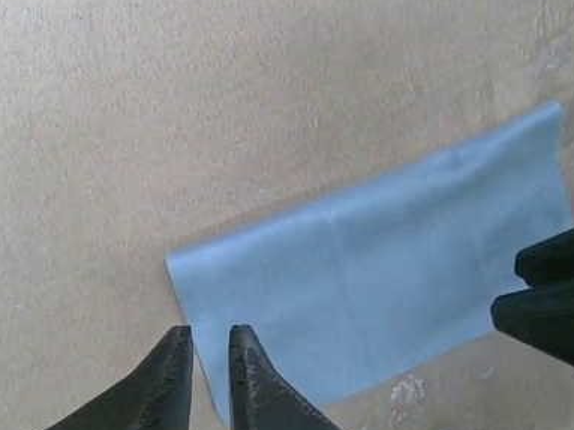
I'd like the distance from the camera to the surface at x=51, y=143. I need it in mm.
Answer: about 165 millimetres
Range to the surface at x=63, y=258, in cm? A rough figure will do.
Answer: about 17 centimetres
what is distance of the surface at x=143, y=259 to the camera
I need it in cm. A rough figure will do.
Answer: about 17 centimetres
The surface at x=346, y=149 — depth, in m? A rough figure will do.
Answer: about 0.19 metres
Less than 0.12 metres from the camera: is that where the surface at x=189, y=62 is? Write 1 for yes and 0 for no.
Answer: 0
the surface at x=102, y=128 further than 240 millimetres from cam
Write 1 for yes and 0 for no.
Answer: 0
